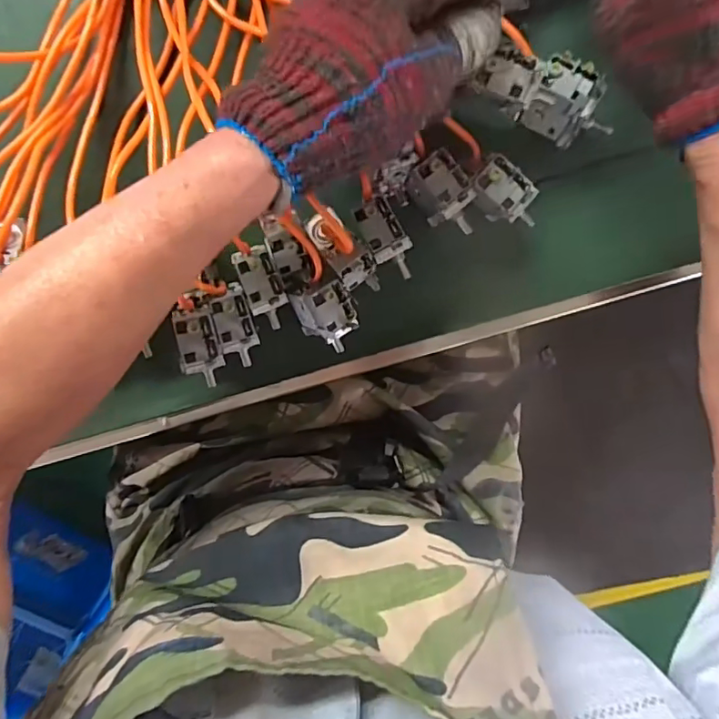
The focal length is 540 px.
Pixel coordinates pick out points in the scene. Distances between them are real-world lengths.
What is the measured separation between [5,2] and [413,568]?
436mm

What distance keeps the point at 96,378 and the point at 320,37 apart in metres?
0.185

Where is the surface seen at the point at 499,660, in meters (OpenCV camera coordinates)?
(0.053, 0.116, 0.220)

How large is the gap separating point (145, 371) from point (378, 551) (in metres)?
0.231

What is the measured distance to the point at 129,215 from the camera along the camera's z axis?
0.228 meters

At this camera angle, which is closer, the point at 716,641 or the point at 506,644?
the point at 506,644

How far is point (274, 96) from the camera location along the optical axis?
0.219 metres

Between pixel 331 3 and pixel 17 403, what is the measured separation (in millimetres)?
218

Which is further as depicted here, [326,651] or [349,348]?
[349,348]

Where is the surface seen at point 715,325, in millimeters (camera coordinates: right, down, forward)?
(199, -21, 318)

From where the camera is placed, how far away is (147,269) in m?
0.230

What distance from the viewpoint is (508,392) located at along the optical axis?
488mm

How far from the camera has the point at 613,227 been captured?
430mm

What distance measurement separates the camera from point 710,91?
263 millimetres

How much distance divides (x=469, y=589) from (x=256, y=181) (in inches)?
7.86

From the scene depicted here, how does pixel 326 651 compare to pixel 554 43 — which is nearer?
pixel 326 651

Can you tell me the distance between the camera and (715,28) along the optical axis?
251mm

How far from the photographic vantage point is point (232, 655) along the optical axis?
7.25 inches

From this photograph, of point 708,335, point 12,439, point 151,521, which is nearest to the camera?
point 12,439

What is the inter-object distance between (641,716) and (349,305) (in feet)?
0.778

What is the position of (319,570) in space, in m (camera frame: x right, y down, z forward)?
(-0.022, 0.104, 0.273)

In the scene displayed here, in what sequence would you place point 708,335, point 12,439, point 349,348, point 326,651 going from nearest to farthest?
point 326,651 → point 12,439 → point 708,335 → point 349,348

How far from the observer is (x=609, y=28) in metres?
0.282
